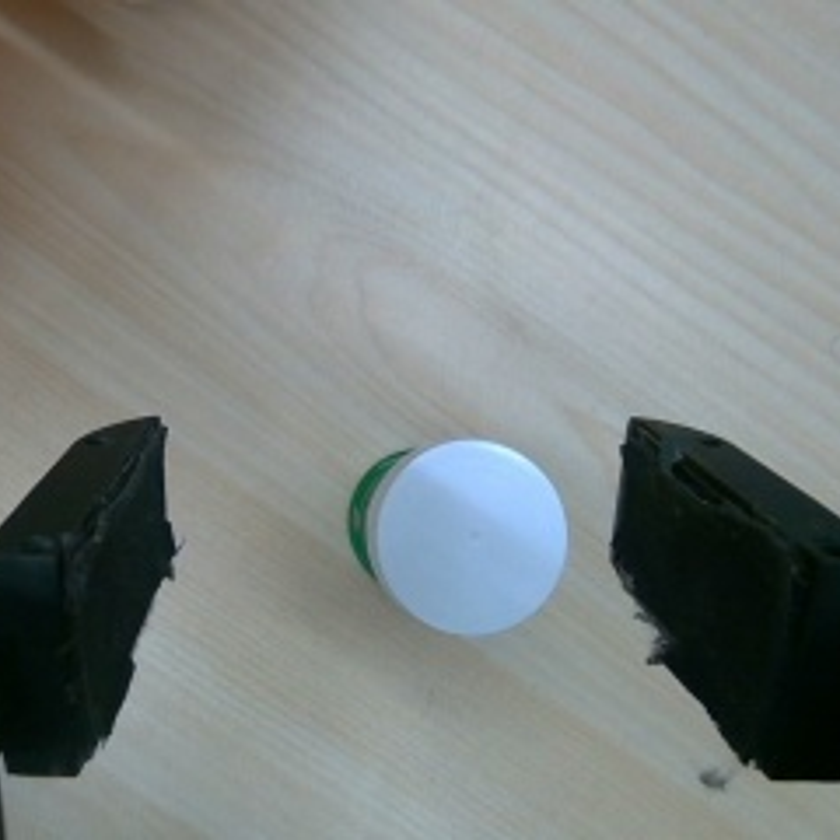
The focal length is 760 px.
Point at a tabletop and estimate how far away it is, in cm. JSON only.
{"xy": [561, 211], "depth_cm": 21.8}
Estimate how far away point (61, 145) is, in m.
0.209
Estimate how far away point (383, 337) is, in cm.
21.1
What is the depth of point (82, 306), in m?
0.205
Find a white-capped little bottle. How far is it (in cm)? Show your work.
Pixel: (460, 533)
Opposite edges: (369, 537), (565, 537)
Size in pixels = 565 − 369 = 196 px
Actual size ≈ 4.0 cm
Distance from the camera = focal length × actual size / size in pixels = 760 × 4.0 / 196 = 15.5 cm
